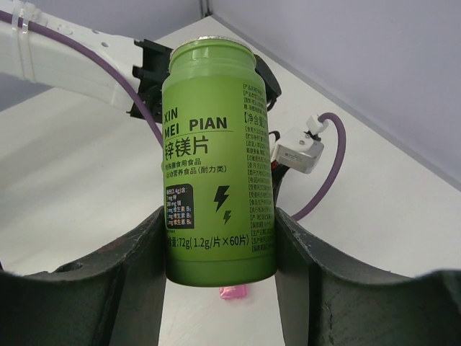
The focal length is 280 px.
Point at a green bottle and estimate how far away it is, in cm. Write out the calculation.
Position in the image: (217, 160)
Edge pixels: (213, 36), (222, 286)
Size in pixels = sqrt((222 - 213)**2 + (286 - 36)**2) = 250 px
True size ~ 10.0 cm
Depth = focal length * true size / size in pixels = 280 * 10.0 / 250 = 11.2 cm
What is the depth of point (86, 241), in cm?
47.8
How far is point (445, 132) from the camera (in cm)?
50.4
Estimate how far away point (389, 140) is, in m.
0.587
